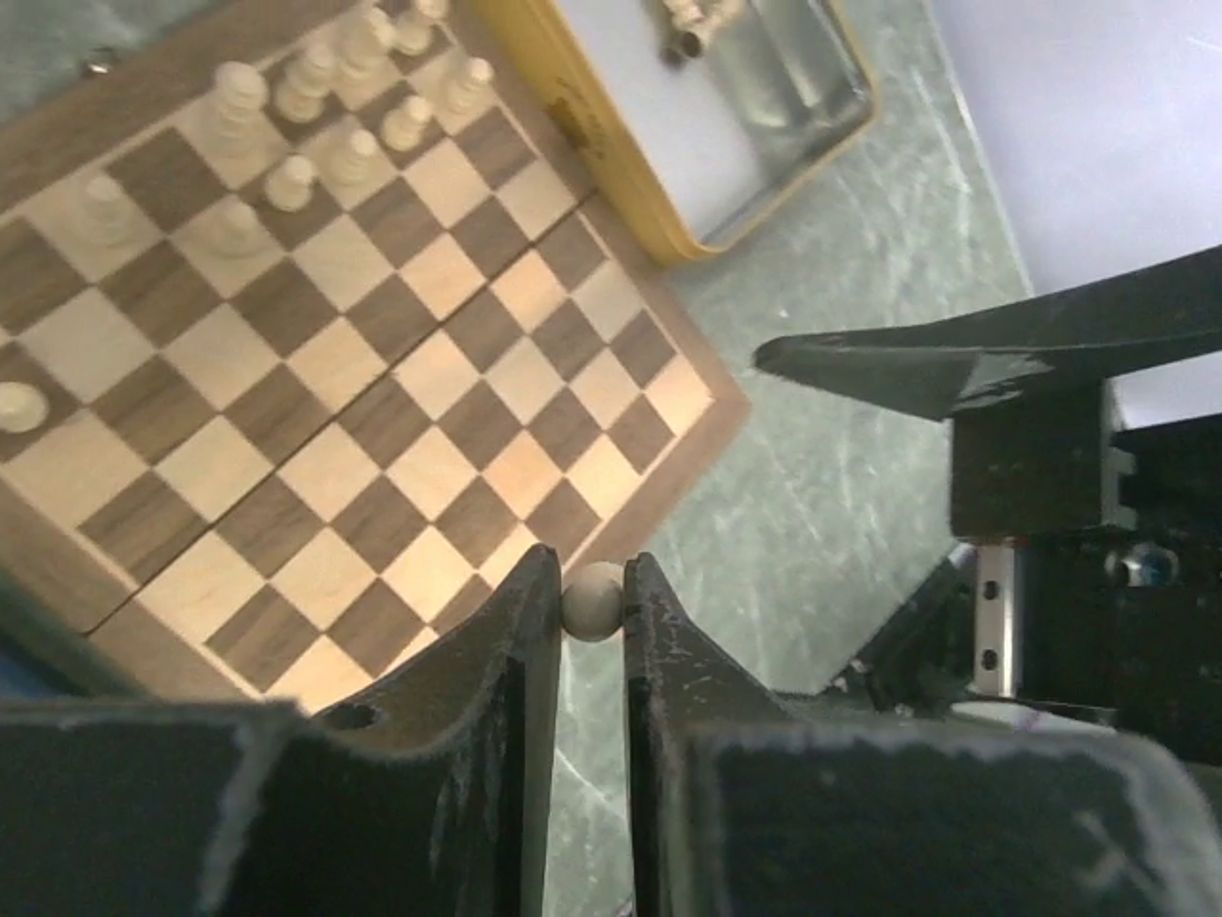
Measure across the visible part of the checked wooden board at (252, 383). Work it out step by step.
Physical size ~ 28.3 cm
Edges: (0, 561), (572, 159)
Size in pixels = sqrt((572 - 0)**2 + (561 - 159)**2) = 699 px
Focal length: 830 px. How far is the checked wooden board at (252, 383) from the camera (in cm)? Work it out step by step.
Depth = focal length * physical size / size in pixels = 830 * 28.3 / 699 = 33.6 cm
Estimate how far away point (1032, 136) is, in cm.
64.9
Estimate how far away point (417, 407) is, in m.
0.350
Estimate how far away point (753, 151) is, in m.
0.494
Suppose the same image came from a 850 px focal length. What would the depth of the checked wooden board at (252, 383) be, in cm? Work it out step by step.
Depth = focal length * physical size / size in pixels = 850 * 28.3 / 699 = 34.4 cm
